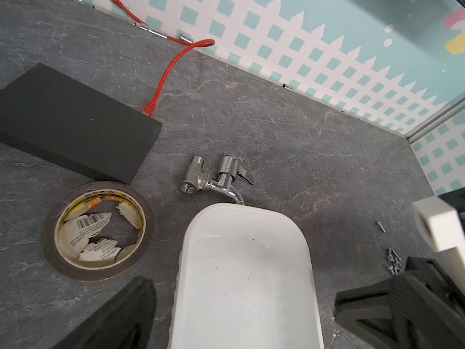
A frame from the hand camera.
Depth to the black box @ (x=46, y=115), please. Use mm. A rough figure will do.
=> Its depth is about 282 millimeters.
Please report the distance between the lens and the tape roll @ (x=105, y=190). Use mm. A rough figure will do.
=> Depth: 279 millimeters.
Is the chrome tap still farther away than 140 millimeters along the line the tool tip is pointing?
=> yes
Align with the black box @ (x=46, y=115): left or right?
=> Left for the black box @ (x=46, y=115).
How far to the side of the end effector does the chrome tap lie? Use mm. A rough figure will do.
=> 98 millimeters left or so.
I need to center on the tape roll. Shift left or right?
=> I'd say left.
